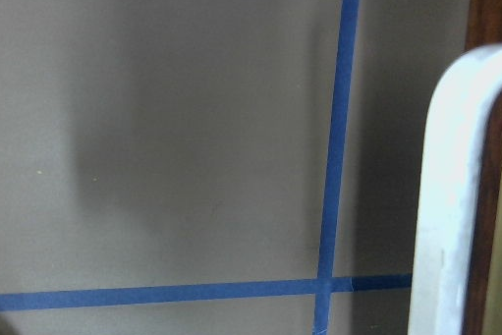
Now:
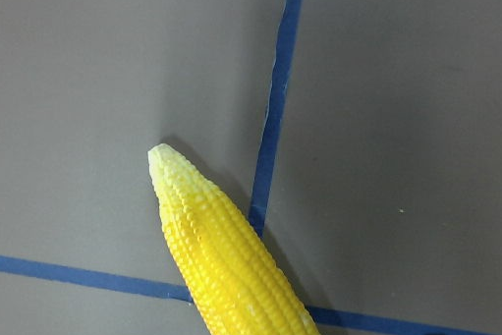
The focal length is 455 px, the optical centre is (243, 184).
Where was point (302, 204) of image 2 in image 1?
out of view
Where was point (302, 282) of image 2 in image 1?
out of view
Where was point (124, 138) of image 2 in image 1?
out of view
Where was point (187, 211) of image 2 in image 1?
out of view
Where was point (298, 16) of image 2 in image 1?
out of view
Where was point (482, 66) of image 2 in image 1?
out of view
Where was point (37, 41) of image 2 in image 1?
out of view
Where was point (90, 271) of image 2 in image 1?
out of view
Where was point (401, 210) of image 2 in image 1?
[40, 171]
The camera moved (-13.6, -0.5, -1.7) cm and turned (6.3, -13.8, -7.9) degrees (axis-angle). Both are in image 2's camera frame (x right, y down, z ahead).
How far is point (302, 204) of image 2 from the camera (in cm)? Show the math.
In image 1: out of view, so can't triangulate
Depth by eye ≈ 26.4 cm
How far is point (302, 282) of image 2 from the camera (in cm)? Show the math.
In image 1: out of view, so can't triangulate
Depth by eye ≈ 27.0 cm
